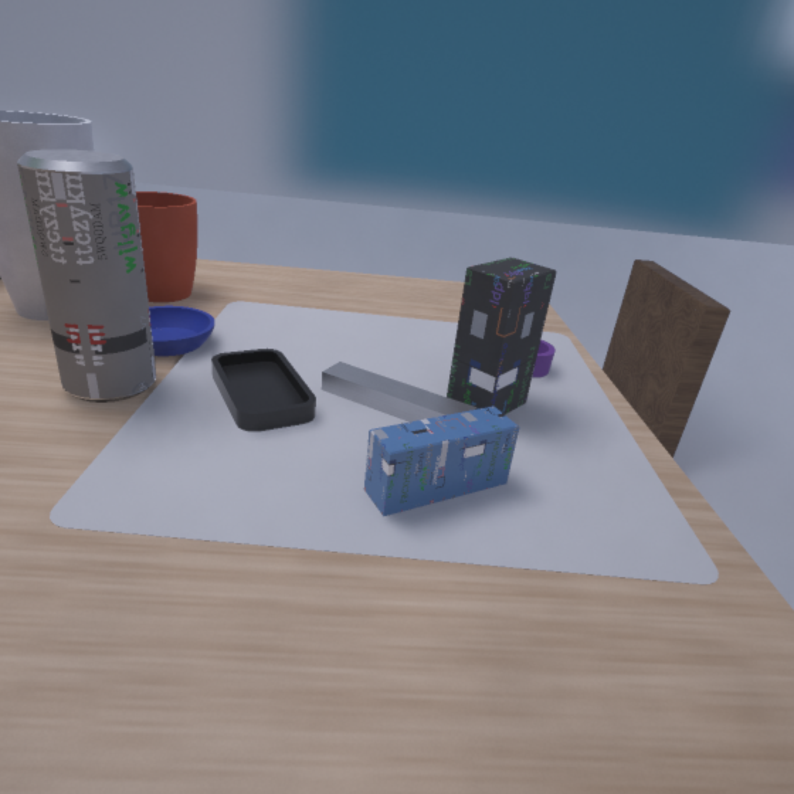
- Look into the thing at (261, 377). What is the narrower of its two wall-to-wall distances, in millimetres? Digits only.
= 40
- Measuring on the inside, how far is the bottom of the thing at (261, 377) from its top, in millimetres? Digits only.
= 8
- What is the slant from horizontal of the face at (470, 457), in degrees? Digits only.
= 90
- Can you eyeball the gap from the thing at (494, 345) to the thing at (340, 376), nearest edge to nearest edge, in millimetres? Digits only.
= 6
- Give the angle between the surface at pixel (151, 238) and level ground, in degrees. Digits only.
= 87
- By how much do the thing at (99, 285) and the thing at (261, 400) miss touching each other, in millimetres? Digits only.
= 34
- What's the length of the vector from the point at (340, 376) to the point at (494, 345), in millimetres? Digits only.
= 101
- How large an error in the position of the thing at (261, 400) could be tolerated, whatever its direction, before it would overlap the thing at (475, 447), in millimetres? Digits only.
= 71
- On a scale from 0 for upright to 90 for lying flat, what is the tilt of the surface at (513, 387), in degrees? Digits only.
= 0
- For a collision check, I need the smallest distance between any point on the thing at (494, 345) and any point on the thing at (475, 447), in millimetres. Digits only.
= 41
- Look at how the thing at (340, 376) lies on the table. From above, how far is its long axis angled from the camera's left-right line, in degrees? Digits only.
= 29
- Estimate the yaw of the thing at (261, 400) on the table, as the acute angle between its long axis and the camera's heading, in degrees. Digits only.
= 30
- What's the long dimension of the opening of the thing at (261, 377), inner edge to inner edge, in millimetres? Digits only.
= 78
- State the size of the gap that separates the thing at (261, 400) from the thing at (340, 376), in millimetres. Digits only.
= 15
